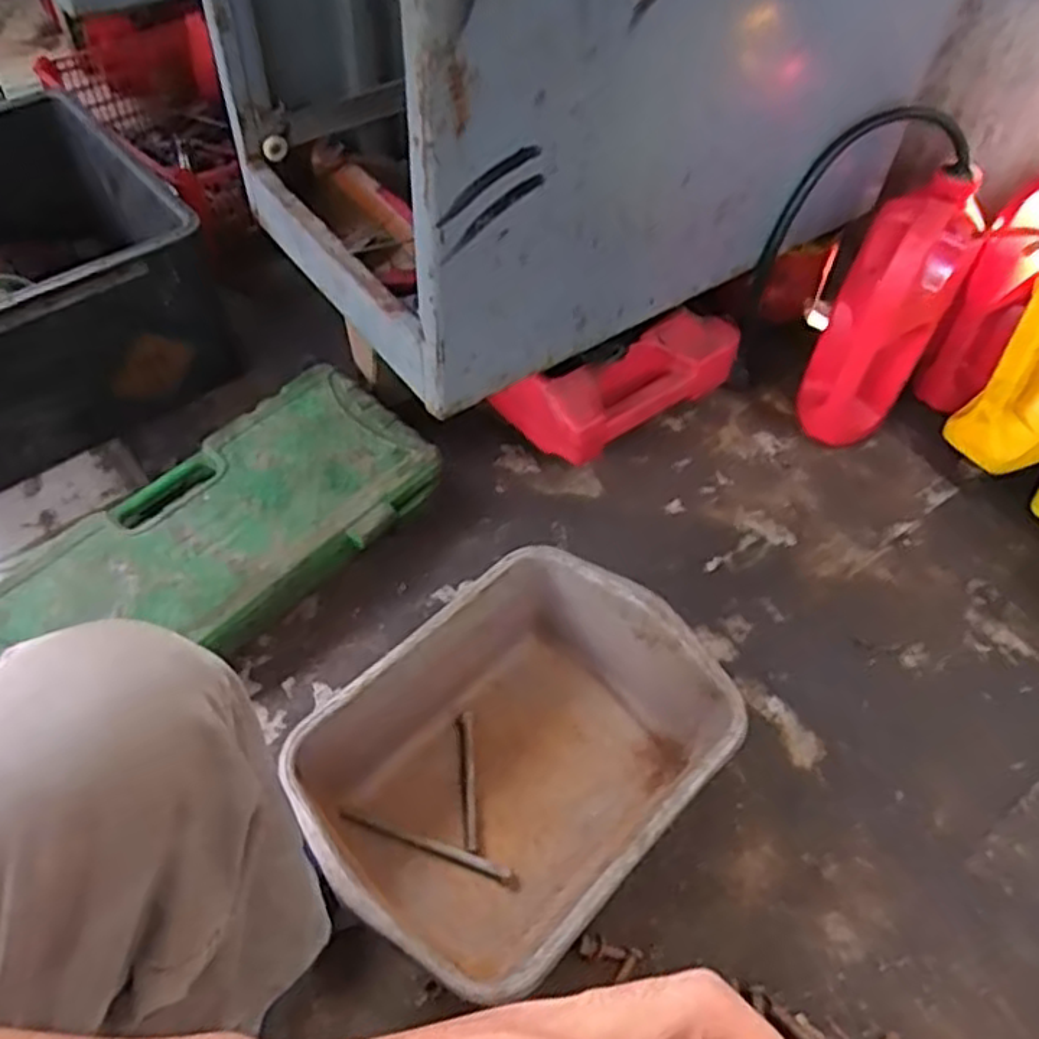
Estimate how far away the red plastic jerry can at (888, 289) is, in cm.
101.5
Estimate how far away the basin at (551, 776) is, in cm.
74.7
